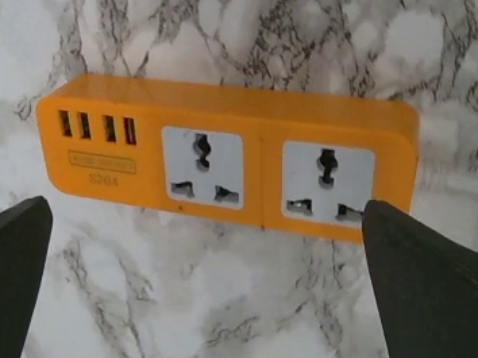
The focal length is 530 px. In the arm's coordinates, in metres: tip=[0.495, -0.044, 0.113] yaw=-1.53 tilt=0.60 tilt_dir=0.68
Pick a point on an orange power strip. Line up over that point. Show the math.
Orange power strip: at (293, 161)
Going straight down, the gripper lands at: (270, 140)
Error right in the image ~ 0.009 m
Error up in the image ~ -0.007 m
Image right, in the arm's axes = (cos(yaw), sin(yaw)) = (cos(-1.53), sin(-1.53)) = (0.041, -0.999)
Image up, in the arm's axes = (-sin(yaw), cos(yaw)) = (0.999, 0.041)
Move = error right * image right + error up * image up = 0.009 * (0.041, -0.999) + (-0.007) * (0.999, 0.041) = (-0.007, -0.009) m
Target = tip + move = (0.495, -0.044) + (-0.007, -0.009) = (0.488, -0.053) m
Distance to move = sqrt((-0.007)**2 + (-0.009)**2) = 0.011 m
Lined up to begin with (within 0.02 m)? 0.011 < 0.02, so yes
